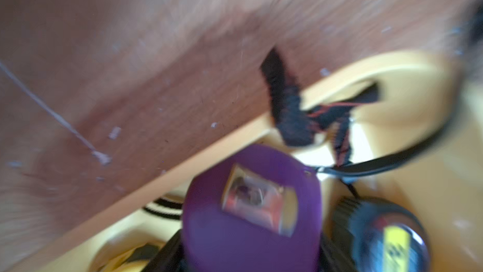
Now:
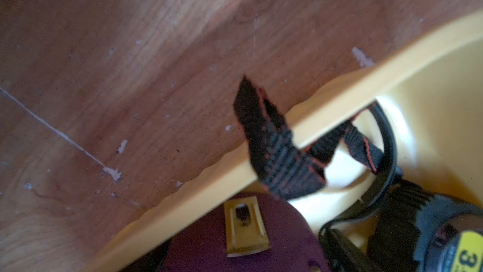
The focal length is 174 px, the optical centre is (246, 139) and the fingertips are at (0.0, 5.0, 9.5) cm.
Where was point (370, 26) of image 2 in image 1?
[335, 53]
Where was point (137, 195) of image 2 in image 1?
[123, 180]
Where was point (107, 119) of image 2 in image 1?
[103, 106]
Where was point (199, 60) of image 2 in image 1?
[193, 64]
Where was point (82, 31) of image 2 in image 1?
[92, 27]
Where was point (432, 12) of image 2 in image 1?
[383, 47]
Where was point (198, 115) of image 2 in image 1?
[187, 111]
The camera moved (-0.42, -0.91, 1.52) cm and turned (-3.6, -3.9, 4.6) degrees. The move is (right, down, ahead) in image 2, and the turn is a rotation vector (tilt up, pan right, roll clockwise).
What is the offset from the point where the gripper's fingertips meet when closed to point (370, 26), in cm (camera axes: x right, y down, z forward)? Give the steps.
Same point in image 1: (335, 53)
Lens distortion: small
Corrected for the turn = (335, 53) rotated by (3.6, 3.9, -4.6) degrees = (346, 27)
Parallax in x = 346 - 370 = -24 px
Pixels from centre = 346 - 246 = 100 px
Depth = (focal length × move right - pixels from centre × move ahead) / parallax = (174 × (-0.42) - 100 × 1.52) / (-24) = (-73.08 - 152) / (-24) = -225.08 / (-24) = 9.4 cm
Right of the camera ≈ 6.7 cm
Down from the camera ≈ -5.7 cm
Offset = (right, down, depth) - fingertips = (6.7, -5.7, 9.4) - (0.0, 5.0, 9.5) = (6.7, -10.7, -0.1) cm
Between the fingers? no
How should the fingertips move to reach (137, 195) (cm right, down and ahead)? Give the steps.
Same point in image 1: (123, 180)
Lens distortion: small
Corrected for the turn = (123, 180) rotated by (3.6, 3.9, -4.6) degrees = (144, 176)
Parallax in y = 176 - 195 = -19 px
Pixels from centre = 176 - 139 = 37 px
Depth = (focal length × move down - pixels from centre × move ahead) / parallax = (174 × (-0.91) - 37 × 1.52) / (-19) = (-158.34 - 56.24) / (-19) = -214.58 / (-19) = 11.3 cm
Right of the camera ≈ -7.1 cm
Down from the camera ≈ 3.4 cm
Offset = (right, down, depth) - fingertips = (-7.1, 3.4, 11.3) - (0.0, 5.0, 9.5) = (-7.1, -1.6, 1.8) cm
Between the fingers? no
